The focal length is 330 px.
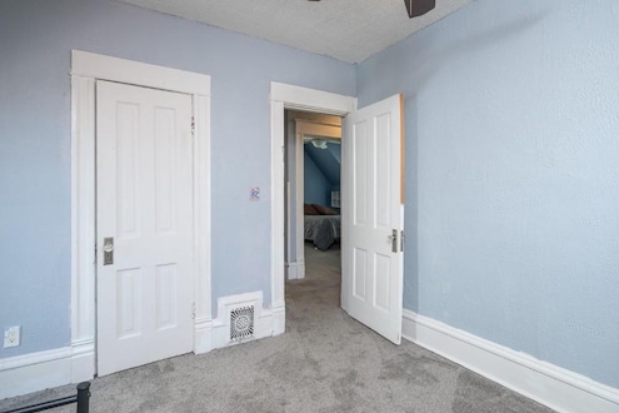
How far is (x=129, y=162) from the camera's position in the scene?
2311 mm

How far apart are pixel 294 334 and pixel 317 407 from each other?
1.00 m

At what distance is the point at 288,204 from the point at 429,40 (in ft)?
9.03

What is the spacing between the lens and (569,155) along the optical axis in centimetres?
186

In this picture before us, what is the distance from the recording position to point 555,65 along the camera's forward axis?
1914mm

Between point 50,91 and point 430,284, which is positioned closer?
point 50,91

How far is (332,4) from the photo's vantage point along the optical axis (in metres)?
2.33

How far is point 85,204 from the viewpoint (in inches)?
85.5

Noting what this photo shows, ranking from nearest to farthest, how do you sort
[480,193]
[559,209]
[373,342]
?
[559,209]
[480,193]
[373,342]

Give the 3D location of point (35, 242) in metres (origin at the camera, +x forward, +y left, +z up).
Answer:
(2.05, 1.70, -0.22)

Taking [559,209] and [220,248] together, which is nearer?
[559,209]

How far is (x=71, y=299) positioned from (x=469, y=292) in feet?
8.85

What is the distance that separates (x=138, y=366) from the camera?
7.64 ft

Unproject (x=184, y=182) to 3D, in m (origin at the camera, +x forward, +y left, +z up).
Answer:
(2.51, 0.95, 0.18)

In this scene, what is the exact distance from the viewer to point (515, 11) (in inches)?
82.9

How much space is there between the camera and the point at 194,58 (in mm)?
2563

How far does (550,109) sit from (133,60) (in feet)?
8.82

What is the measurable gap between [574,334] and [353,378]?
1300mm

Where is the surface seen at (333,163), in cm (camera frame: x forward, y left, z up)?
(910, -65, 116)

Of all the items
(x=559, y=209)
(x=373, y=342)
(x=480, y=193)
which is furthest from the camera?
(x=373, y=342)

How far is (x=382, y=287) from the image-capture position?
281 centimetres

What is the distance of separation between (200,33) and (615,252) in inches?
118
